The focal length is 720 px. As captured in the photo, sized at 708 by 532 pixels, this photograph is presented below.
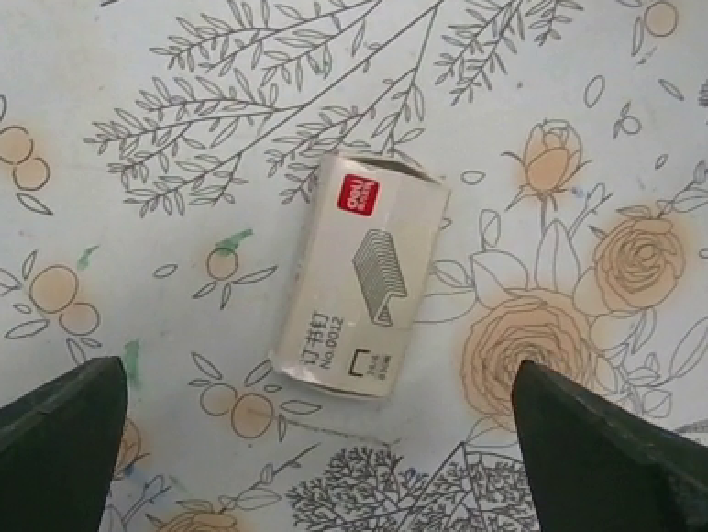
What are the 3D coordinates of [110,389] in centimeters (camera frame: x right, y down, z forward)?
(-4.7, 2.4, 13.8)

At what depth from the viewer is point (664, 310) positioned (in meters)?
0.21

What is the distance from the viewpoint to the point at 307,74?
0.18m

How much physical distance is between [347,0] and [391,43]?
1.5 centimetres

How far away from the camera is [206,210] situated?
183 mm

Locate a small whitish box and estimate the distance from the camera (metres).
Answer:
(362, 276), 0.173 metres

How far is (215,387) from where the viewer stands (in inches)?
7.45

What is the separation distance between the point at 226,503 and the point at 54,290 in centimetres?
7.3

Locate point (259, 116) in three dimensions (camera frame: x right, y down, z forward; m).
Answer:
(-0.024, -0.037, 0.181)

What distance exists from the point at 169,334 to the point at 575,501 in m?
0.11

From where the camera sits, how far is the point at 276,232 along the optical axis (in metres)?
0.19

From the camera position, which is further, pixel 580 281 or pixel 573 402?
pixel 580 281

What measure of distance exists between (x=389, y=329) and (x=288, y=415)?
40 millimetres

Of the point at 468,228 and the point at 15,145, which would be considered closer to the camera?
the point at 15,145

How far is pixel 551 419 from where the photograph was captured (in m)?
0.13

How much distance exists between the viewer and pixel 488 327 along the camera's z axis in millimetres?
198

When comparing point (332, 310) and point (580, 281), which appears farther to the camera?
point (580, 281)

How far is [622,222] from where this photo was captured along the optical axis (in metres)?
0.20
